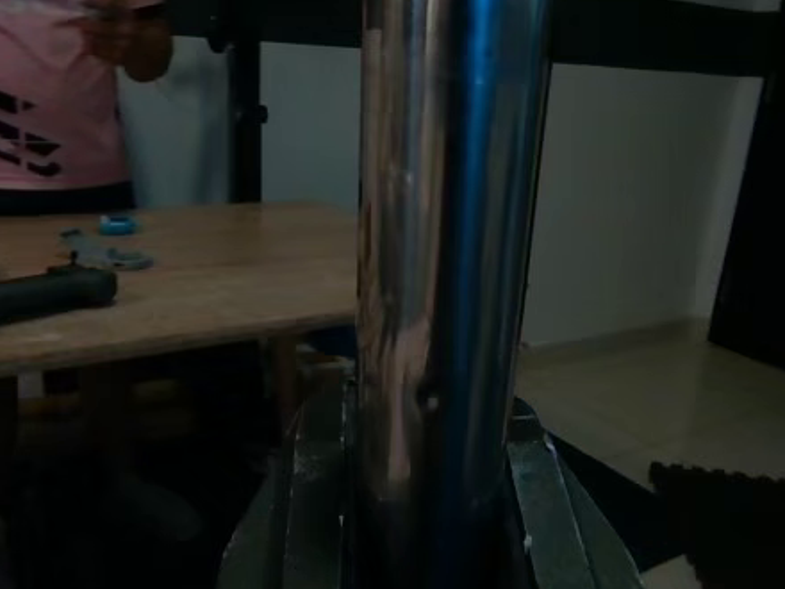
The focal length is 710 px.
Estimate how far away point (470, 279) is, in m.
0.065
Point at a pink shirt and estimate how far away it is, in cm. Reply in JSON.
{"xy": [22, 106], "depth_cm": 100.0}
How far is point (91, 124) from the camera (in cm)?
106.9
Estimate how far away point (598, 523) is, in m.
0.071
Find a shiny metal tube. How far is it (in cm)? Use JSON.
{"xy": [421, 427], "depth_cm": 7.0}
